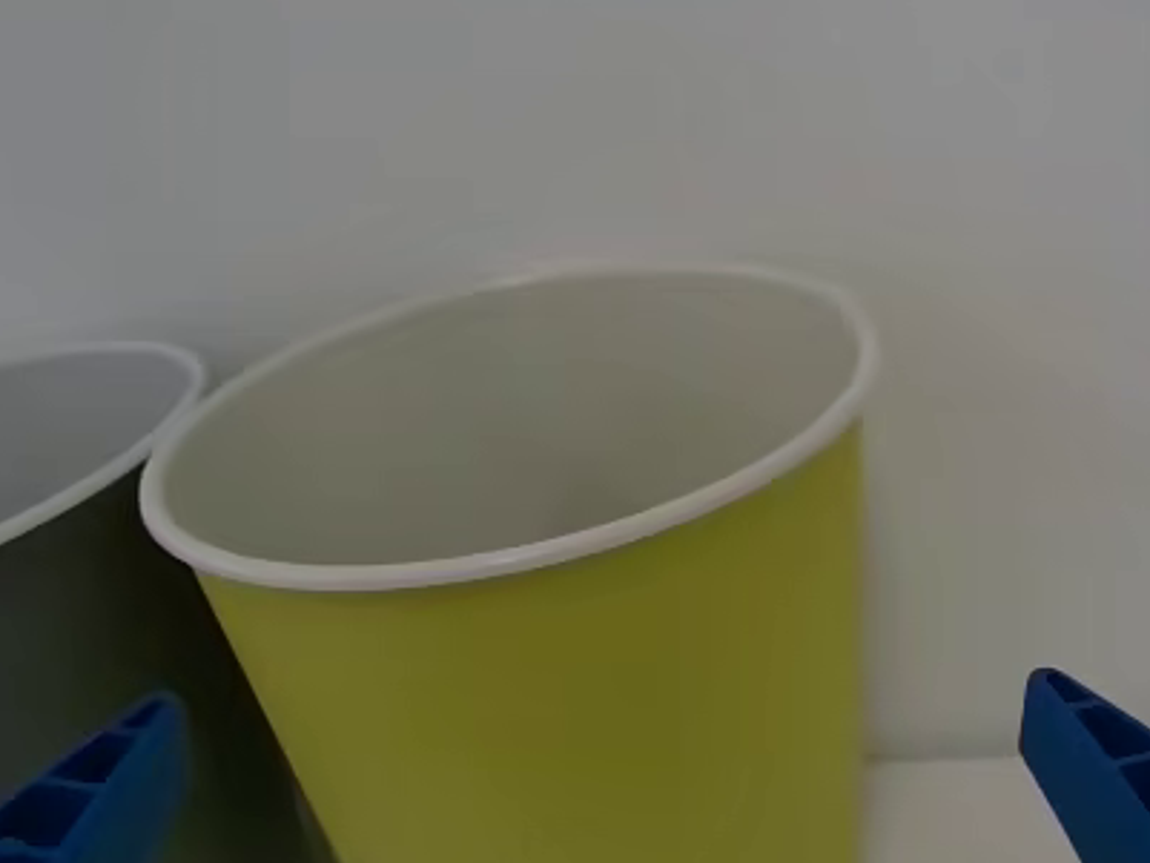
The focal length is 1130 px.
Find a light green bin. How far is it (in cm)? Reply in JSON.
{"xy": [595, 818], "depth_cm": 27.0}
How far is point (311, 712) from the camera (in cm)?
27.1
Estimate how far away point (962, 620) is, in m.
0.449
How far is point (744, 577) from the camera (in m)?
0.253
